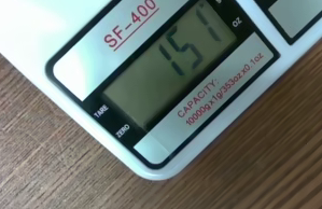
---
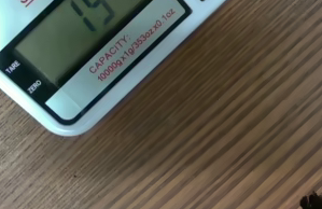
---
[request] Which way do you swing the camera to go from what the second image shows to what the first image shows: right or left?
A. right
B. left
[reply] B
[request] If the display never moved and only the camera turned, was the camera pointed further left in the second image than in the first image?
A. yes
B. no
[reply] B
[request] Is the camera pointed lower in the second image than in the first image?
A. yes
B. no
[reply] A
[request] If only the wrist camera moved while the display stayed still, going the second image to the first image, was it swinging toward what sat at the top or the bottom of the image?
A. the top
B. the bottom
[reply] A
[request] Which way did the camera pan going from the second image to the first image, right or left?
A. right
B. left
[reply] B
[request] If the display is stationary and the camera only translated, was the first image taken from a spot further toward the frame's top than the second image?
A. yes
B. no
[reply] A
